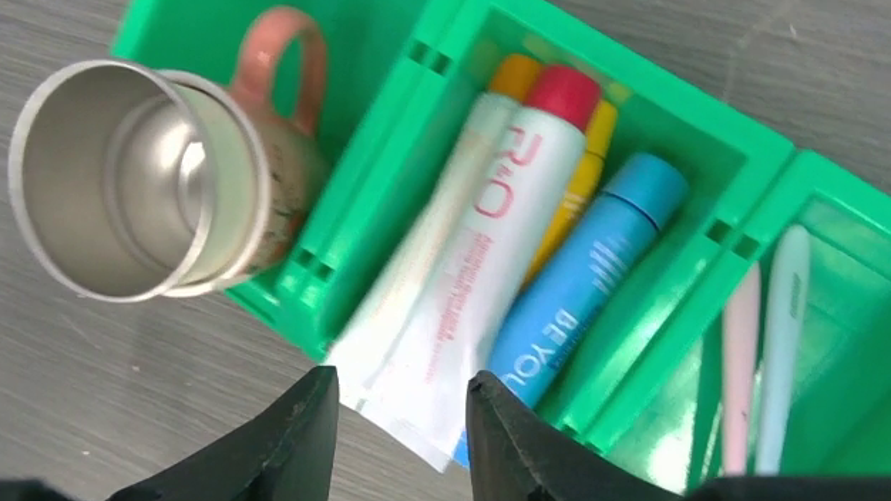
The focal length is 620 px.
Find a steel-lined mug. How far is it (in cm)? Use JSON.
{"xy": [167, 174], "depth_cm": 24.3}
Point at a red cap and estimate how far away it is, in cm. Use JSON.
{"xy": [565, 94], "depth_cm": 22.8}
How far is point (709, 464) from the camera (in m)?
0.29
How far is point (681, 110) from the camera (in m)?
0.20
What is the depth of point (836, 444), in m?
0.27
